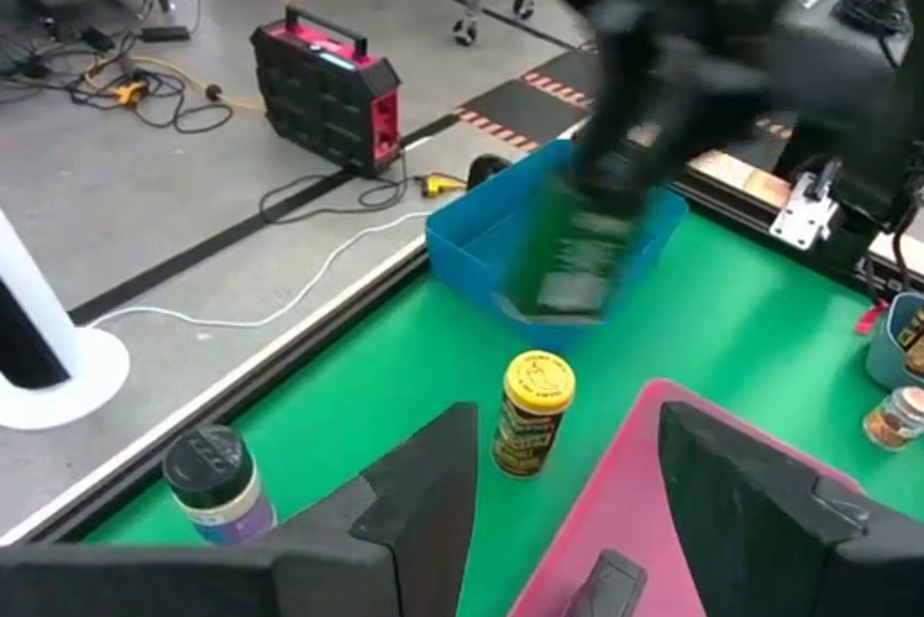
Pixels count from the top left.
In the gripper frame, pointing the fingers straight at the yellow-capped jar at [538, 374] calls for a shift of 3 millimeters right and 119 millimeters down.
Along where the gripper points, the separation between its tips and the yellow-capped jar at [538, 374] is 279 millimeters.
